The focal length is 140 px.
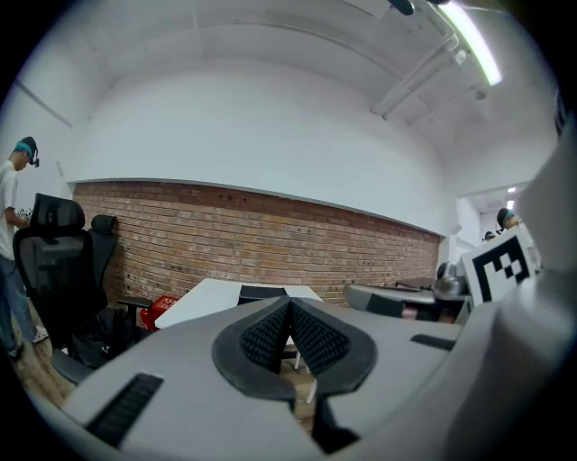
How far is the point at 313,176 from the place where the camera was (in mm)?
977

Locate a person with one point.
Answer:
(10, 235)

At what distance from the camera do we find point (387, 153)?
1.228 metres

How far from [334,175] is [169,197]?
52.24 inches

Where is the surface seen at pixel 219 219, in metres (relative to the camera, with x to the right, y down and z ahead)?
(-0.507, -0.081, 0.940)

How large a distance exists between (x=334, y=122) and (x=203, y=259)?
5.457 ft

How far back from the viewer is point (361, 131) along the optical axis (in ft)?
3.788

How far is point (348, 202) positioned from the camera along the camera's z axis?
1.039 meters

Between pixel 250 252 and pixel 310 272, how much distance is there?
19.93 inches

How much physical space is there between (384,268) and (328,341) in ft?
5.389

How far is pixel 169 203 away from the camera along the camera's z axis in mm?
851

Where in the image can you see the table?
[203, 296]

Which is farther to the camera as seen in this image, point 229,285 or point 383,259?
point 383,259

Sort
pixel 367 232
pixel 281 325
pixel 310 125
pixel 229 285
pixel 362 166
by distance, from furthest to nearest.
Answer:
pixel 367 232 > pixel 362 166 > pixel 310 125 > pixel 229 285 > pixel 281 325

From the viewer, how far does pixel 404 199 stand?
124.0cm

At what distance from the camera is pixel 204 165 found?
800 millimetres

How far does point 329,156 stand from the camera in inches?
40.39

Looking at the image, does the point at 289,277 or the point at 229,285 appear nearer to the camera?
the point at 229,285

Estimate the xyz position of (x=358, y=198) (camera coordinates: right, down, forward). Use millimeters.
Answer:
(594, -269, 1065)
